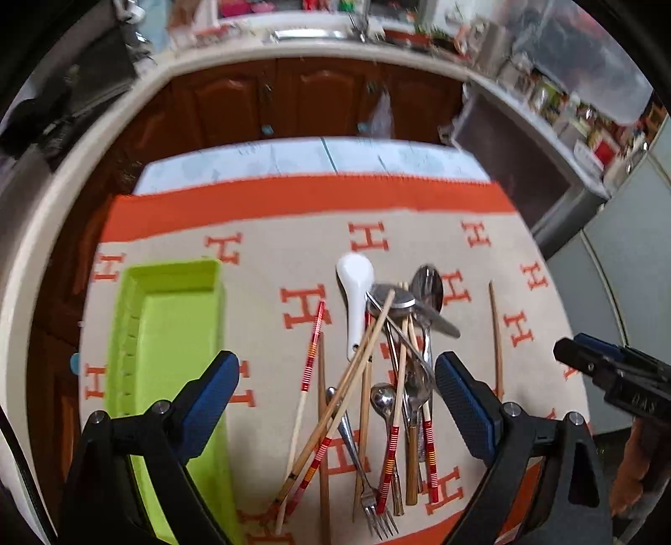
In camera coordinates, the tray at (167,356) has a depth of 22 cm.
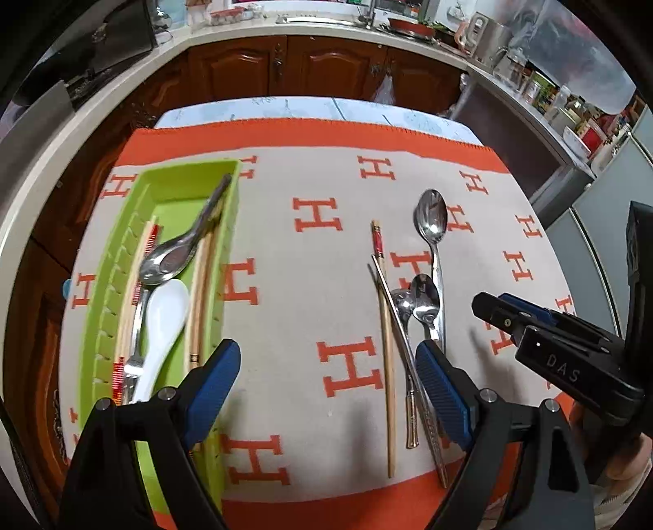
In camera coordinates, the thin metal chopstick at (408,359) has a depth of 19 cm.
